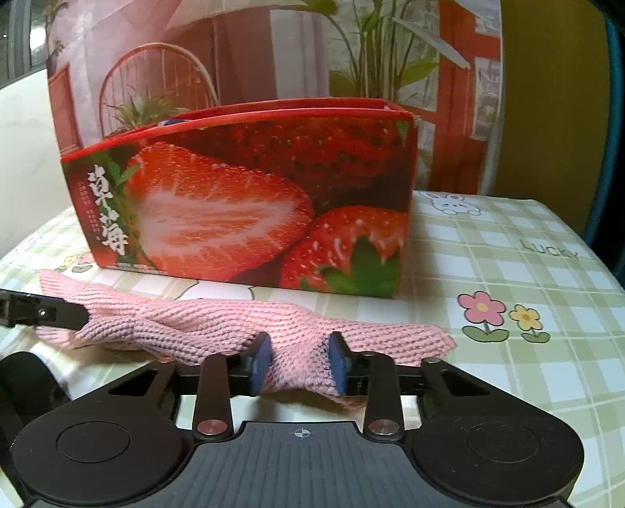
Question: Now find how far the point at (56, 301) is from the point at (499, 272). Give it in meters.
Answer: Somewhere around 0.340 meters.

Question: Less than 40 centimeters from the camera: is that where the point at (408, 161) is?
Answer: yes

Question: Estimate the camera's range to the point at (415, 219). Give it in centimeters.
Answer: It's roughly 31.2 centimeters from the lens.

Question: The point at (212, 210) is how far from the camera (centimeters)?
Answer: Roughly 19.2 centimeters.

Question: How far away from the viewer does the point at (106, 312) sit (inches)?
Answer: Somewhere near 6.0 inches.

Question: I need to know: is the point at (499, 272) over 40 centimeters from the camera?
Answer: no

